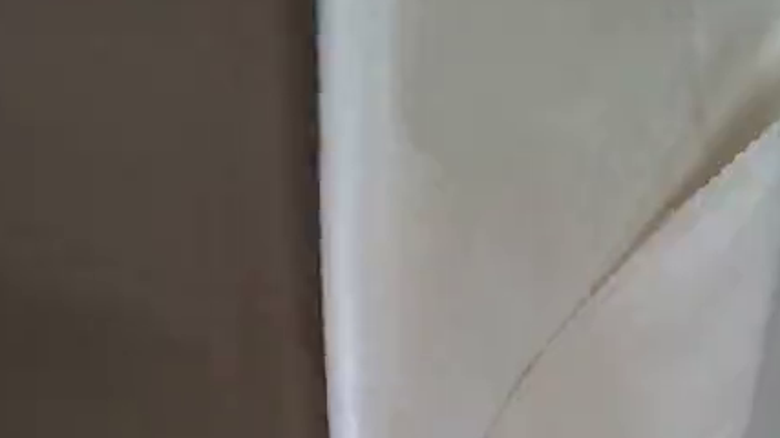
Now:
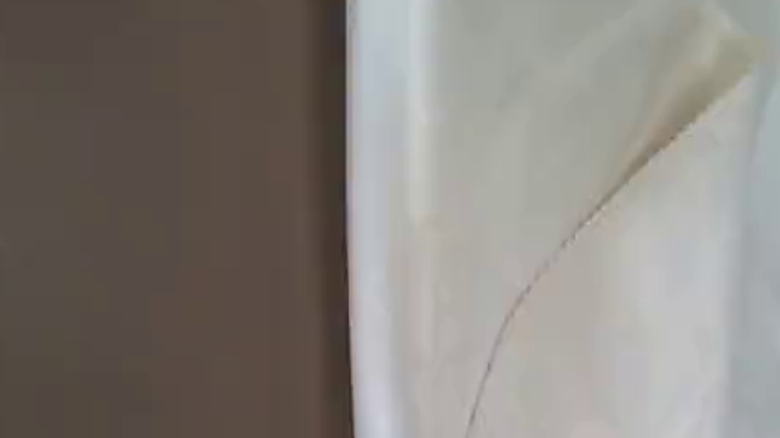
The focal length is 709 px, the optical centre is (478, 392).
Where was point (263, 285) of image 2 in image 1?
[241, 393]
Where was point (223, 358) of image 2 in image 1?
out of view
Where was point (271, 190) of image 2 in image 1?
[245, 314]
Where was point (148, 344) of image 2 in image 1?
out of view
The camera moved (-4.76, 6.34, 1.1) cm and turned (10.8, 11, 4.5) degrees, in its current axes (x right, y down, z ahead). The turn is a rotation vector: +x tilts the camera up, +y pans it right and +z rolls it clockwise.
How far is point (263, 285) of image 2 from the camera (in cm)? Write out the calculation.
In image 1: (241, 393)
Lens distortion: small
Corrected for the turn = (241, 393) rotated by (-10.8, -11, -4.5) degrees = (76, 562)
Shift in y = 562 - 285 = 277 px
Pixels from centre = 562 - 392 = 170 px
Depth = (focal length × move down - pixels from centre × move ahead) / shift = (709 × 6.34 - 170 × 1.1) / 277 = (4495.06 - 187) / 277 = 4308.06 / 277 = 15.6 cm
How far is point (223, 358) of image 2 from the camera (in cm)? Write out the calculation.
In image 1: out of view, so can't triangulate
Depth ≈ 15.0 cm
